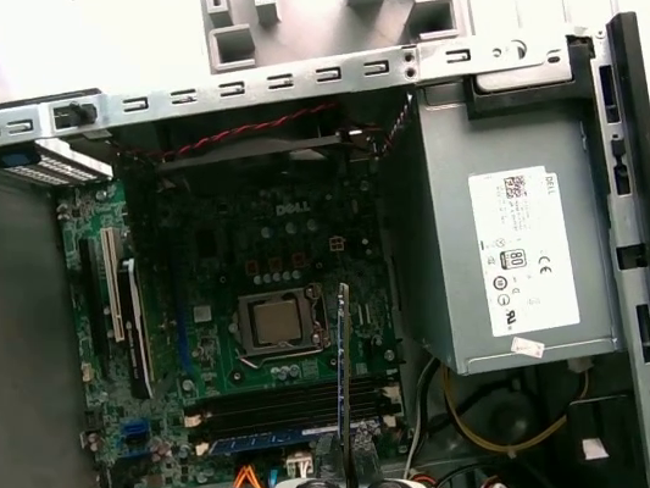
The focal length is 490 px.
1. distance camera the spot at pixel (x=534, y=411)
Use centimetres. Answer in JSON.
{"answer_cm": 37.7}
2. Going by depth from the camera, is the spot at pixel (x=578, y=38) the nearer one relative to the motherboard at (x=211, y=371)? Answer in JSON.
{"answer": true}
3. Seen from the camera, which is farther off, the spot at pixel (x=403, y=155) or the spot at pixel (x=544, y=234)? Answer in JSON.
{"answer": "spot at pixel (x=403, y=155)"}
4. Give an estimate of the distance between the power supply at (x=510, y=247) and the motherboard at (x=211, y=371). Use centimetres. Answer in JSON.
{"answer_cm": 24.1}
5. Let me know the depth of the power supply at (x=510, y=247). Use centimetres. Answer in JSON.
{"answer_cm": 23.3}
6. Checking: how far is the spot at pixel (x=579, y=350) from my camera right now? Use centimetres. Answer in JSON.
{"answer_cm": 23.0}
